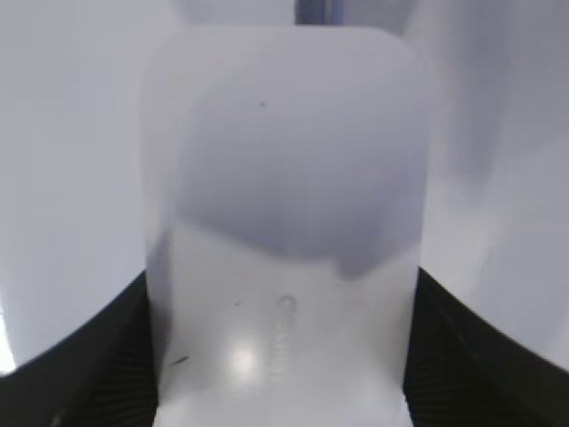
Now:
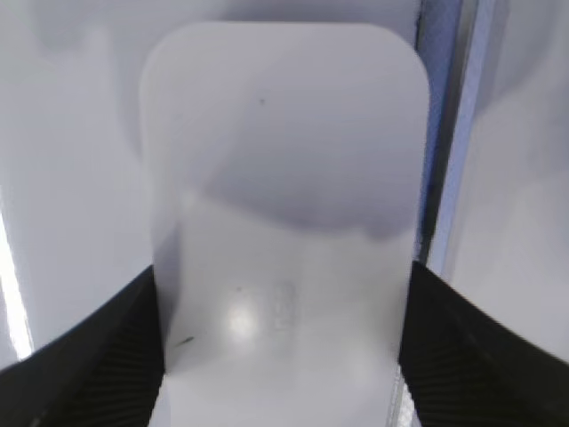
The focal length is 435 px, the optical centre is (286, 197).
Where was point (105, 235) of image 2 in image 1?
[79, 130]
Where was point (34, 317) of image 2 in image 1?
[23, 206]
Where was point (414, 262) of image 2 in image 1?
on the gripper
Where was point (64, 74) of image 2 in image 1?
out of view
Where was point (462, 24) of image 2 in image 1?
out of view
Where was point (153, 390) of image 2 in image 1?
on the gripper
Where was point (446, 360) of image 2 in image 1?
on the gripper
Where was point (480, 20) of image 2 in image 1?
out of view
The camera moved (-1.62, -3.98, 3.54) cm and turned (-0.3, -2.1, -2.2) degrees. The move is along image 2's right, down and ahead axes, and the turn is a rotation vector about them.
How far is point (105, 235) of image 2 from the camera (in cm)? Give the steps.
In image 1: (79, 130)
Lens distortion: small
Without the rotation = (79, 130) rotated by (0.3, 2.1, 2.2) degrees = (101, 121)
Parallax in y = 121 - 235 = -114 px
Pixels from centre = 121 - 197 = -76 px
Depth = (focal length · move down - pixels from centre · move ahead) / parallax = (435 · (-3.98) - (-76) · 3.54) / (-114) = (-1731.3 - (-269.04)) / (-114) = -1462.26 / (-114) = 12.8 cm
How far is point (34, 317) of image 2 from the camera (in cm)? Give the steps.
In image 1: (23, 206)
Lens distortion: small
Without the rotation = (23, 206) rotated by (0.3, 2.1, 2.2) degrees = (44, 194)
Parallax in y = 194 - 317 = -123 px
Pixels from centre = 194 - 197 = -3 px
Depth = (focal length · move down - pixels from centre · move ahead) / parallax = (435 · (-3.98) - (-3) · 3.54) / (-123) = (-1731.3 - (-10.62)) / (-123) = -1720.68 / (-123) = 14.0 cm
